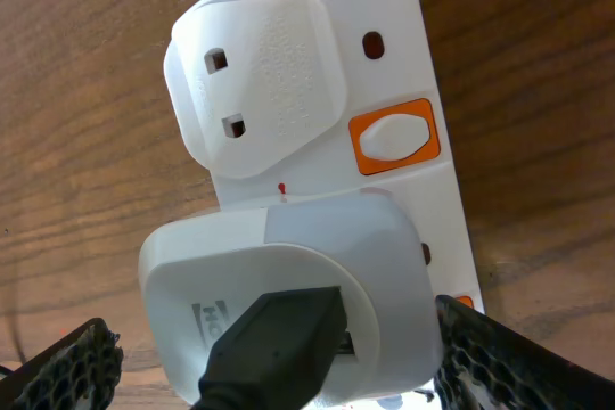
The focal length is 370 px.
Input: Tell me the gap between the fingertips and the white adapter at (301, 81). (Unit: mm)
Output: The gap is 67 millimetres.
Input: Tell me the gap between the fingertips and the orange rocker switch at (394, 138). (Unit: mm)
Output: The gap is 62 millimetres.
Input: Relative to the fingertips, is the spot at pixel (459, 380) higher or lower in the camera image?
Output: The spot at pixel (459, 380) is lower in the camera image.
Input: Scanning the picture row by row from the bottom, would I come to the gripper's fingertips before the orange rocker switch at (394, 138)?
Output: Yes.
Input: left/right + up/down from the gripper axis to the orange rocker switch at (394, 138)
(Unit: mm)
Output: It's 35 millimetres to the right and 47 millimetres up.
